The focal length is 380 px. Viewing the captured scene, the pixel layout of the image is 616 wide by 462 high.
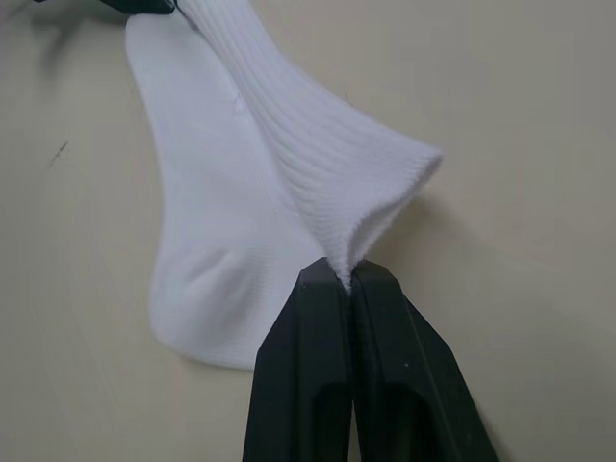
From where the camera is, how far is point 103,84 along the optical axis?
194 millimetres

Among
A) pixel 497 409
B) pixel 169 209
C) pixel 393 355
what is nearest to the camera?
pixel 393 355

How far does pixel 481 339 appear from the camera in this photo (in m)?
0.097

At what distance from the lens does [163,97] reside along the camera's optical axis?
161 mm

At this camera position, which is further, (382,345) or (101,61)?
(101,61)

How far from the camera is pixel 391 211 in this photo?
0.100m

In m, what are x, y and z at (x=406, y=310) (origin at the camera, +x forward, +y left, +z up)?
(0.069, -0.018, -0.015)

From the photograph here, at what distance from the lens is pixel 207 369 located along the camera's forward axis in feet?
0.327

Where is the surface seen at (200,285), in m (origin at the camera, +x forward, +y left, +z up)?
(0.101, 0.029, -0.015)

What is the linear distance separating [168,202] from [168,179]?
0.011m

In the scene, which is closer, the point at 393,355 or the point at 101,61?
the point at 393,355

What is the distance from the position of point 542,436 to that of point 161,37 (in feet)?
0.711

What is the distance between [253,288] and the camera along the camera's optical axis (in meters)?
0.102

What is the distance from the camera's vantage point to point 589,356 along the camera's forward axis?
0.305ft

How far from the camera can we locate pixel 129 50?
182 mm

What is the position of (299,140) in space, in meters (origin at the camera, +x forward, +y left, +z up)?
(0.119, 0.003, 0.028)

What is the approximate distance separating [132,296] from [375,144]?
8.7cm

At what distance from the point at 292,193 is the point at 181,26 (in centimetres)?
13.5

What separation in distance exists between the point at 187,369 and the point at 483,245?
0.296 ft

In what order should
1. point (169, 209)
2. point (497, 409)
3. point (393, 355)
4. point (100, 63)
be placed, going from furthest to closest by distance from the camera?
point (100, 63) → point (169, 209) → point (497, 409) → point (393, 355)

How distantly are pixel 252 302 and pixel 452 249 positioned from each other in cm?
5.8

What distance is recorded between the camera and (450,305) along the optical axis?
0.331ft
